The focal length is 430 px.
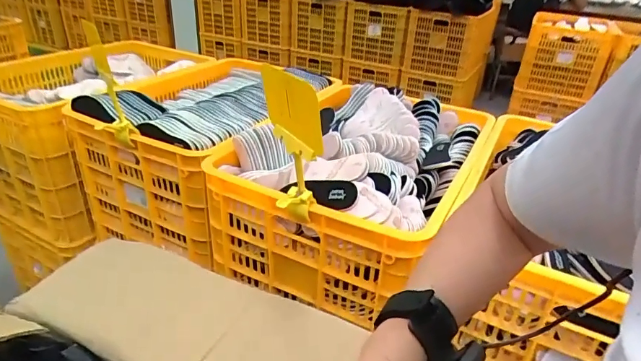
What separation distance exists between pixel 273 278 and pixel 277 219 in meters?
0.129

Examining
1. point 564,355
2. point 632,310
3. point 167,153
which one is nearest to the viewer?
point 632,310

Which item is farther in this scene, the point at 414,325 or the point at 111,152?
the point at 111,152

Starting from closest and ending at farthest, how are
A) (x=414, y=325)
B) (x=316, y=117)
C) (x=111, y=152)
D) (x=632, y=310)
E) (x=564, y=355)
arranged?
1. (x=632, y=310)
2. (x=414, y=325)
3. (x=316, y=117)
4. (x=564, y=355)
5. (x=111, y=152)

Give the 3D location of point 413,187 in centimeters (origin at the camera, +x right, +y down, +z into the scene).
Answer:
(17.7, 1.3, 82.0)

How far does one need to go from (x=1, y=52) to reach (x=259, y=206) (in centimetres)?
161.4

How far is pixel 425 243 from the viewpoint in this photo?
60.4 centimetres

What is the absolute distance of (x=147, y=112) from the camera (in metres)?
0.909

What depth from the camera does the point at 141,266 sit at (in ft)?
1.961

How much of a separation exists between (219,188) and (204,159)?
0.232 feet

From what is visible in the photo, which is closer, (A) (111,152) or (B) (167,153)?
(B) (167,153)

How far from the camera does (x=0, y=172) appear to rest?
3.601 feet

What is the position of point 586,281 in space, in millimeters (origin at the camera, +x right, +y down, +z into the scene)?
(325, 124, 530)

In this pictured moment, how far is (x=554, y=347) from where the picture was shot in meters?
0.598

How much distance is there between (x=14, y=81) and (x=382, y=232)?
1274mm

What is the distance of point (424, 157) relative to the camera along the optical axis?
0.956 meters

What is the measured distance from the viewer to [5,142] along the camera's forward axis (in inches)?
40.56

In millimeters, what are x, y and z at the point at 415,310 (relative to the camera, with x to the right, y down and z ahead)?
(67, 92, 307)

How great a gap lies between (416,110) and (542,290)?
0.611 m

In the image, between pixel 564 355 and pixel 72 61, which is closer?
pixel 564 355

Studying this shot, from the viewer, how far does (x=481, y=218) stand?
13.98 inches

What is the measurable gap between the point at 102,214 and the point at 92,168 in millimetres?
126

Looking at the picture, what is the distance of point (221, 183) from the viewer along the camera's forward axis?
28.52 inches
